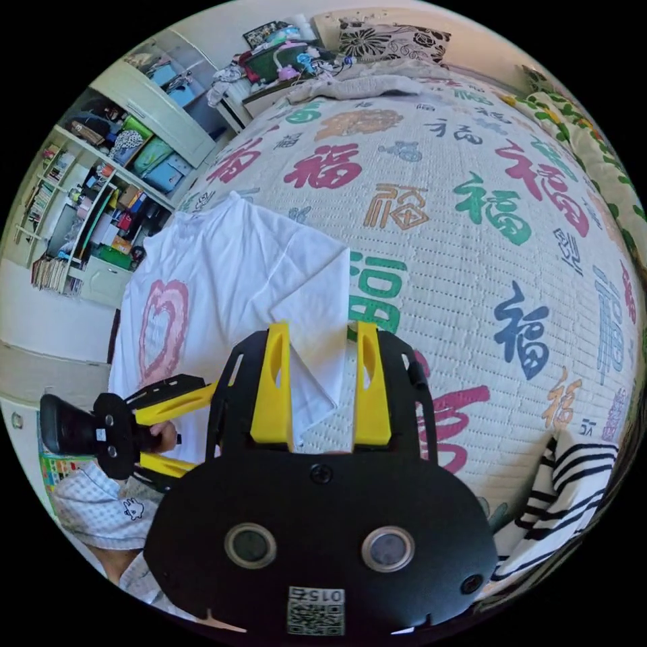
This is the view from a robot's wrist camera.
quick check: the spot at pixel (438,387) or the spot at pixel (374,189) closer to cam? The spot at pixel (438,387)
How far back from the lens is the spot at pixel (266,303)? 8.7 inches
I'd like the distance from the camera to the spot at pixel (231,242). 10.5 inches
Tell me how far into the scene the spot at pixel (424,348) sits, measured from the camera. 6.0 inches
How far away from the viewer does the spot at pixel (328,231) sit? 8.2 inches
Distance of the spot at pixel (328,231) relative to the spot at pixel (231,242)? 6.6 inches
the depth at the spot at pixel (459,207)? 6.1 inches
